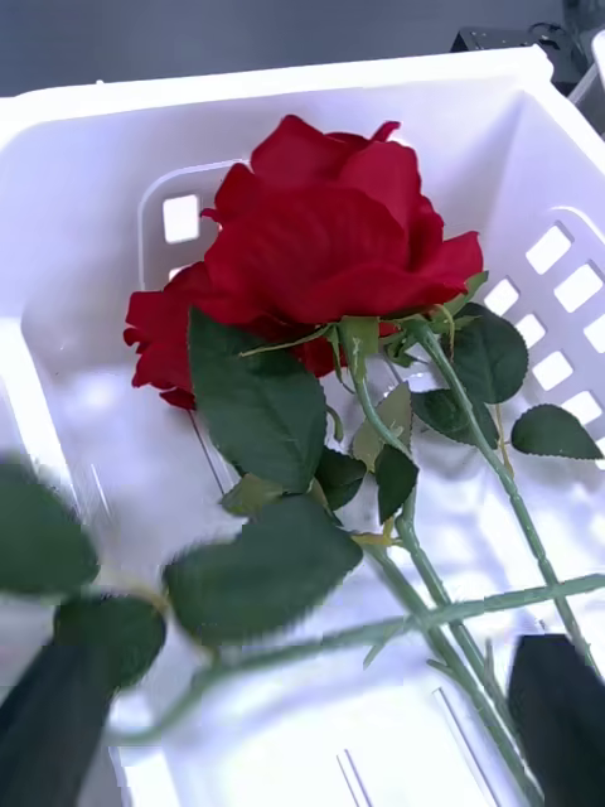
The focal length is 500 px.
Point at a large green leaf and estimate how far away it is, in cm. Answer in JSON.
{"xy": [271, 416], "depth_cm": 16.5}
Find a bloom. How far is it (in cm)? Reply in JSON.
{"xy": [308, 228], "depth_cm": 14.6}
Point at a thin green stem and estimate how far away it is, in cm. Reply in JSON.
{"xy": [422, 332], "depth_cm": 22.9}
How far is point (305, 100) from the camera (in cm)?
20.1
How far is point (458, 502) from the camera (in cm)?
24.4
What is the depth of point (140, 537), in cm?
21.0
